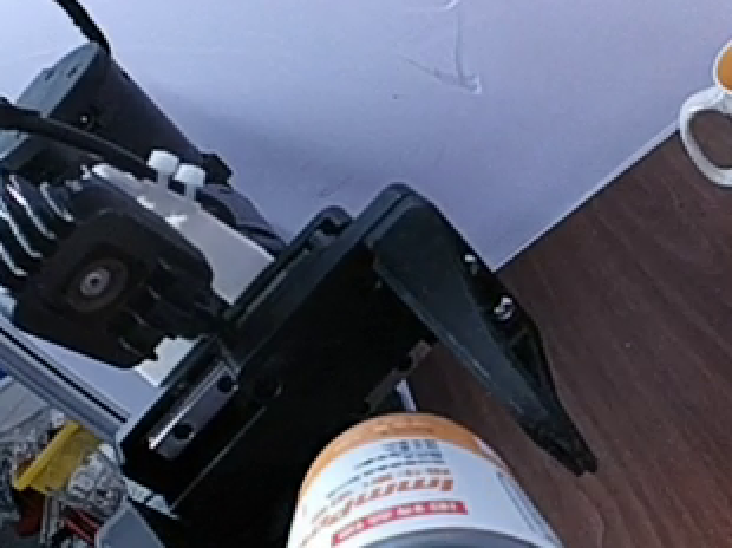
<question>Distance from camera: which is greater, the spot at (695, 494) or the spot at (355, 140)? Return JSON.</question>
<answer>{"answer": "spot at (355, 140)"}</answer>
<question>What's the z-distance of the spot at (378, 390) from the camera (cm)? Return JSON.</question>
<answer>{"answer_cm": 24.5}</answer>
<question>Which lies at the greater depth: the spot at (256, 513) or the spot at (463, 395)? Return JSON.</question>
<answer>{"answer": "spot at (463, 395)"}</answer>
